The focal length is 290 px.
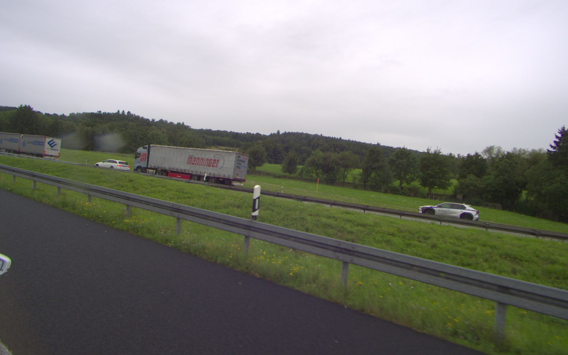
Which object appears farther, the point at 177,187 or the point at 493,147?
the point at 493,147

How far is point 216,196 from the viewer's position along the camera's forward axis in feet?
42.5

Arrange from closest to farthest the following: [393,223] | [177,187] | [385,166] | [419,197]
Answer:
[393,223], [177,187], [419,197], [385,166]

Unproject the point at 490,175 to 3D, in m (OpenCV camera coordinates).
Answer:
(45.13, -2.11, 64.35)

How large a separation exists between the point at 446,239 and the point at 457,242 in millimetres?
359

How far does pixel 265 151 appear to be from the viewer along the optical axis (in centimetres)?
6946

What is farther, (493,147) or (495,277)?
(493,147)

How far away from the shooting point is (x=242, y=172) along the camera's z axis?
3228 centimetres

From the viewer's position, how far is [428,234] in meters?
8.84

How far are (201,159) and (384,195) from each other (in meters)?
34.4

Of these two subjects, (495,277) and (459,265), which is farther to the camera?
(459,265)

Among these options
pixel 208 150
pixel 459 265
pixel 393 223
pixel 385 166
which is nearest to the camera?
pixel 459 265

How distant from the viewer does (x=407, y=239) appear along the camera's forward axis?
845cm

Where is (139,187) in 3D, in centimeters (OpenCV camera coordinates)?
(-704, 9, 1408)

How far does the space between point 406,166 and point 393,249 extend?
6460cm

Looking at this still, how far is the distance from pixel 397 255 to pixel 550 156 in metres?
68.2

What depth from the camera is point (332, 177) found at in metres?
66.2

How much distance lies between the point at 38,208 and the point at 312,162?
196ft

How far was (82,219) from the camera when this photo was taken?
736 cm

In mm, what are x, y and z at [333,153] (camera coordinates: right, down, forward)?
(11702, -7415, 70629)

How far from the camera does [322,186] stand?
57181mm

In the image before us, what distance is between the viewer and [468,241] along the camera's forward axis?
813 cm

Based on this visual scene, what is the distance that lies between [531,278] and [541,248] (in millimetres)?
2101
